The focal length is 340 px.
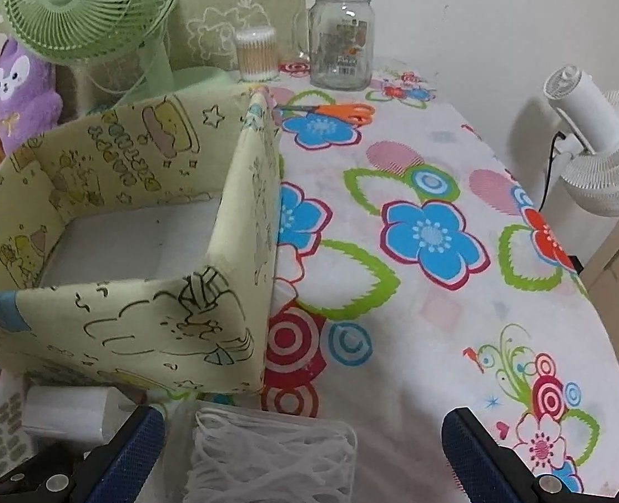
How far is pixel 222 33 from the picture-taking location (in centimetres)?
44.3

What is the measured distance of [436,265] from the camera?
219 millimetres

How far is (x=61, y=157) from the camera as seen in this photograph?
205 millimetres

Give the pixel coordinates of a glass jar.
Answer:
(342, 38)

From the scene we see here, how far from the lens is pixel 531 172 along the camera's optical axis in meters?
0.719

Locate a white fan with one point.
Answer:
(614, 155)

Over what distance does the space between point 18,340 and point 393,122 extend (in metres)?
0.370

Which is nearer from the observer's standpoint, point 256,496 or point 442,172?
point 256,496

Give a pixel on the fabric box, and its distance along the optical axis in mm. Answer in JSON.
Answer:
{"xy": [110, 245], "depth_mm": 227}

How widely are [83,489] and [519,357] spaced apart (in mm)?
221

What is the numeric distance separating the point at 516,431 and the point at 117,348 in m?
0.203

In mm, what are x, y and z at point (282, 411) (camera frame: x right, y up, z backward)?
(-14, -81, -159)

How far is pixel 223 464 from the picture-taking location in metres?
0.129

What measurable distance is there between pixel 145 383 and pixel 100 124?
0.176 meters

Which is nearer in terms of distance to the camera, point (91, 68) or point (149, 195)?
point (149, 195)

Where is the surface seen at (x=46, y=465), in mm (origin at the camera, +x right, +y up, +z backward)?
(-121, -89, -96)

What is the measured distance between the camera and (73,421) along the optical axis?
0.112 meters

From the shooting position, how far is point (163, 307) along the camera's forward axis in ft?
0.310

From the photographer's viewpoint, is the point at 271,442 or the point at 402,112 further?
the point at 402,112

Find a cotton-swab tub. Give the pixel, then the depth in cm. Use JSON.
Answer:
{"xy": [255, 53], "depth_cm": 40.9}

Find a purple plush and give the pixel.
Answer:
(20, 89)

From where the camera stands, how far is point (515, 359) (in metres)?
0.173
